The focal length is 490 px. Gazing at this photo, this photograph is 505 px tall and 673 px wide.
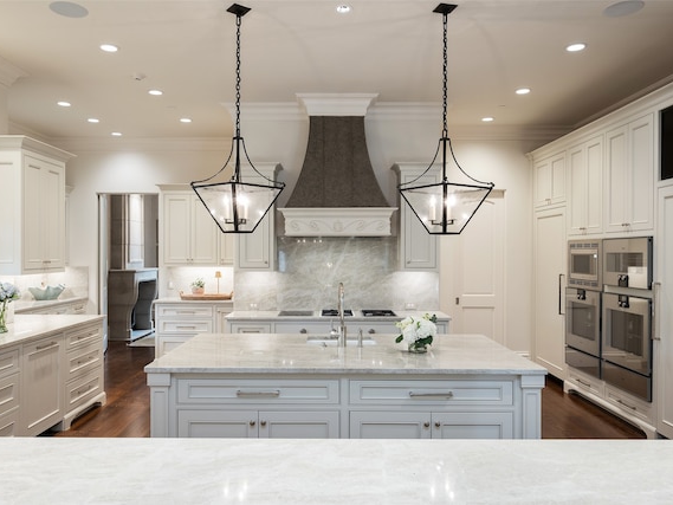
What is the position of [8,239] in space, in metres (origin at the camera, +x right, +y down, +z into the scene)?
(-2.69, -0.11, 4.04)

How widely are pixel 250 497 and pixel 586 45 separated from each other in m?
3.84

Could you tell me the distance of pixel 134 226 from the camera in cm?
885

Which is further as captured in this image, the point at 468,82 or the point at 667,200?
the point at 468,82

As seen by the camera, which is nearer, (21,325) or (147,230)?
(21,325)

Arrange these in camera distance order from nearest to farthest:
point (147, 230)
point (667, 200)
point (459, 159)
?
point (667, 200) < point (459, 159) < point (147, 230)

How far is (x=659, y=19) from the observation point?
3175 mm

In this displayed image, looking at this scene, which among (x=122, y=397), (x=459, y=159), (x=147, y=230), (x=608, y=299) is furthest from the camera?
(x=147, y=230)

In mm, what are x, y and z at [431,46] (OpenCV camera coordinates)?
(711, -1546, 3641)

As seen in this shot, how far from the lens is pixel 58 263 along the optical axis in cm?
461

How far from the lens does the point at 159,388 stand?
2537mm

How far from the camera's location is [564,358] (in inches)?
200

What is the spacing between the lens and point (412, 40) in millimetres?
3556

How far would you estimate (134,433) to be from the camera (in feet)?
12.9

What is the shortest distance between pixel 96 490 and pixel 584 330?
4.50 metres

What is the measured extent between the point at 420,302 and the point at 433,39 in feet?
8.77

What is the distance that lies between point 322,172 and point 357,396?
275 centimetres

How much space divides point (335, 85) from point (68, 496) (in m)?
4.08

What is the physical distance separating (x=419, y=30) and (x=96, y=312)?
555 centimetres

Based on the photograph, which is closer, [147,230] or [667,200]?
[667,200]

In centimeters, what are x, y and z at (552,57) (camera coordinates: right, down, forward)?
(171, -154, 381)

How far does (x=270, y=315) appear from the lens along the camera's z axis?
4.83 m

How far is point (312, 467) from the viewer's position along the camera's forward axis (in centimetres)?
122
